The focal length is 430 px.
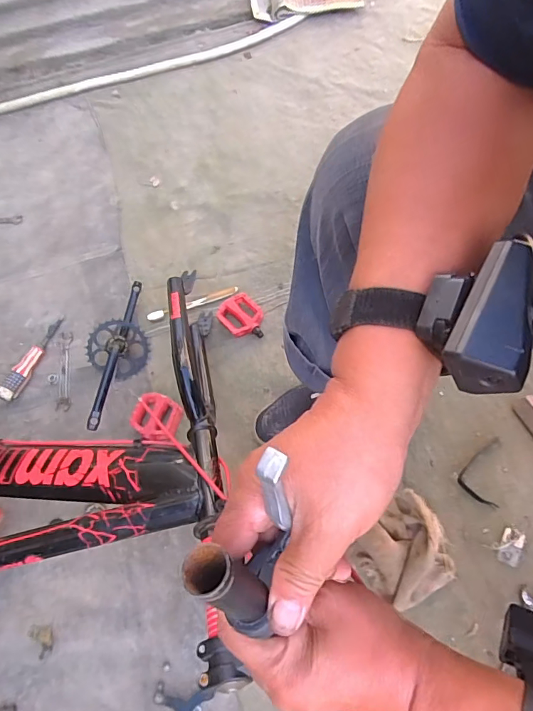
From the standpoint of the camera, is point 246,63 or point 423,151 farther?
point 246,63

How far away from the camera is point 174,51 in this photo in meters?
1.175

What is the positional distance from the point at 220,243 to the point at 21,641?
2.519 ft

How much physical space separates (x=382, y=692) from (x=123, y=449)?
0.423 m

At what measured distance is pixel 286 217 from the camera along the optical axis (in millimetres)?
932

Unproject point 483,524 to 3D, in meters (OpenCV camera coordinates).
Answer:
(0.323, 0.253, 0.647)

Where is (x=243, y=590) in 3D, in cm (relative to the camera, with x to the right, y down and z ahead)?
(-1.2, 11.4, 20.7)

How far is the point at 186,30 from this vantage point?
1.177m

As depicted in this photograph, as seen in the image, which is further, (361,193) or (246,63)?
(246,63)

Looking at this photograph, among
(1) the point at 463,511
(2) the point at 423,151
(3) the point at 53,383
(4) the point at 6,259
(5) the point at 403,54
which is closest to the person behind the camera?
(2) the point at 423,151

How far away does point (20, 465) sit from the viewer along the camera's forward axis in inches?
22.74

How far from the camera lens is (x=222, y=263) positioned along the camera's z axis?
0.889 metres

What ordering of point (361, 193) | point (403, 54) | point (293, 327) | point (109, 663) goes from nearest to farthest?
point (361, 193)
point (293, 327)
point (109, 663)
point (403, 54)

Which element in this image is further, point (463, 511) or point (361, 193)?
point (463, 511)

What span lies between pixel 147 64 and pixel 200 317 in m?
0.790

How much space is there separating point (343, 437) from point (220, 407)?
55.8 centimetres

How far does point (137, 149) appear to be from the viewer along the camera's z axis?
1067 millimetres

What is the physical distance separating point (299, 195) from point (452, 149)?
0.749 m

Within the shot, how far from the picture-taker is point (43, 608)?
24.36 inches

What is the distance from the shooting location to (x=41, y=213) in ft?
3.192

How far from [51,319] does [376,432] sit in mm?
803

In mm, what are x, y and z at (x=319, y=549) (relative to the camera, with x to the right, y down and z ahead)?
(25, 93, 206)

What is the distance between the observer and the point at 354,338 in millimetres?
226
